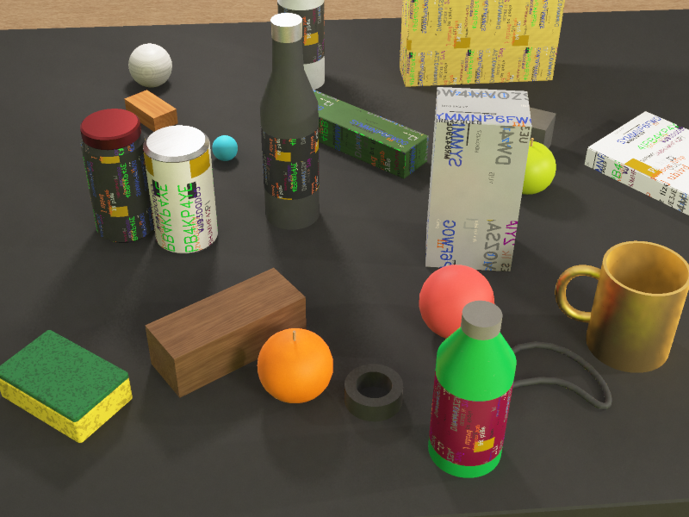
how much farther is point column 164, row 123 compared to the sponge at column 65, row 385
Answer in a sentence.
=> From the viewpoint, point column 164, row 123 is farther than the sponge at column 65, row 385 by approximately 385 millimetres.
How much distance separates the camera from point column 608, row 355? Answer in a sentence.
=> Looking through the camera, point column 608, row 355 is about 896 millimetres away.
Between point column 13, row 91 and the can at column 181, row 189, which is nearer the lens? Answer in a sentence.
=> Between the can at column 181, row 189 and point column 13, row 91, the one that comes first in depth is the can at column 181, row 189.
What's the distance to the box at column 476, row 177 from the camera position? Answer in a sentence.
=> The box at column 476, row 177 lies at roughly 938 millimetres from the camera.
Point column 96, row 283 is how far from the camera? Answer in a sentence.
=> Measured from the camera, point column 96, row 283 is 988 millimetres away.
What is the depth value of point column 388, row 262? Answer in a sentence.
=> The distance from the camera to point column 388, row 262 comes out to 1018 millimetres.
